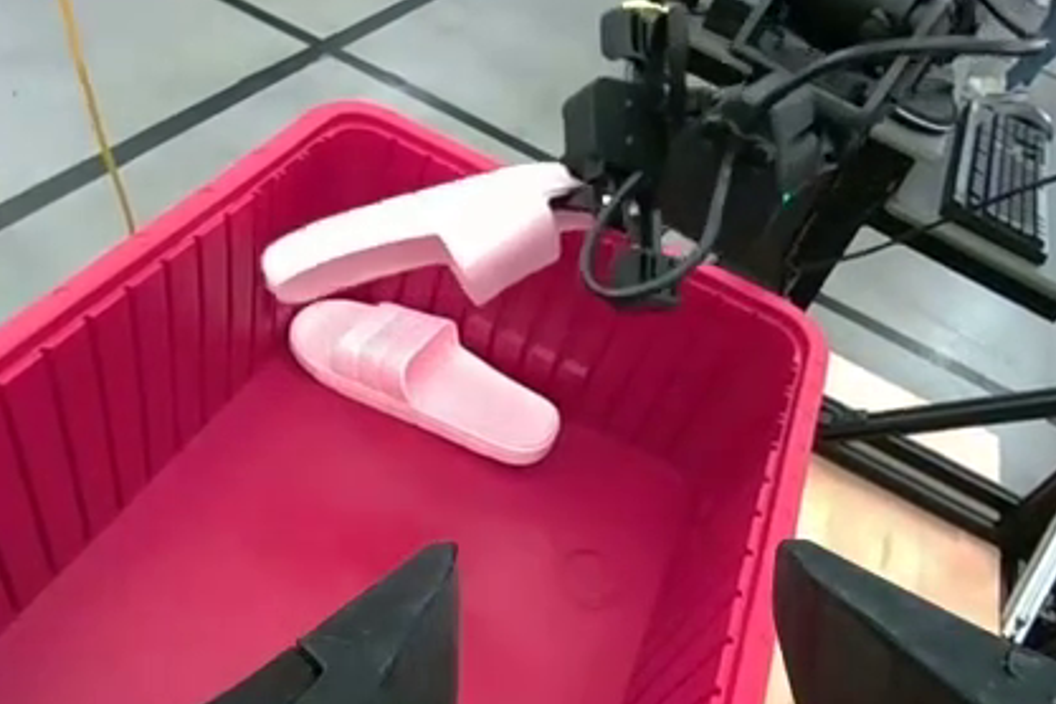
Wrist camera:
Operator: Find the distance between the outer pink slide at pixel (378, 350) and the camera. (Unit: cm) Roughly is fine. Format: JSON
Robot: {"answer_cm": 67}
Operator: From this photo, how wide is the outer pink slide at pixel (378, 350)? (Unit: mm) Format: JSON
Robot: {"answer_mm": 96}
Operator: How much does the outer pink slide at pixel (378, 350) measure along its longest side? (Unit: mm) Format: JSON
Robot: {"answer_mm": 238}
